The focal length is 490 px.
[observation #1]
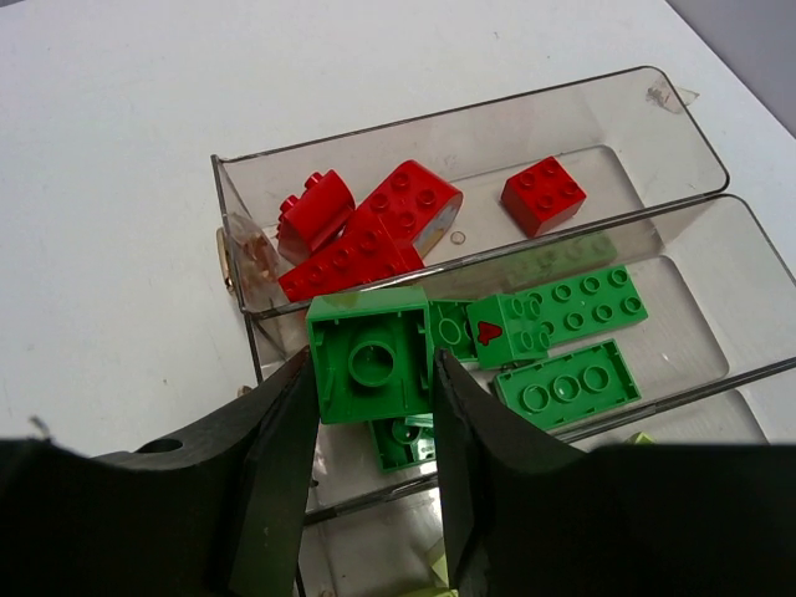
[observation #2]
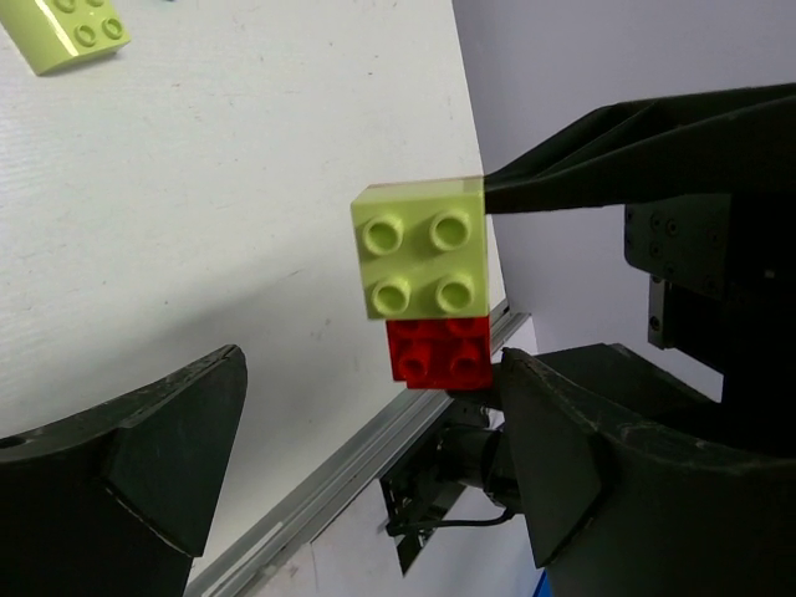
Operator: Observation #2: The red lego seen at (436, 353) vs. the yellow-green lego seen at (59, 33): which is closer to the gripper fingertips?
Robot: red lego
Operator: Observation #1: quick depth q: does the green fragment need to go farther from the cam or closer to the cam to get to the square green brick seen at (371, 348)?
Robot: closer
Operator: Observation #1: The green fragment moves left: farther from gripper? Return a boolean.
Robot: false
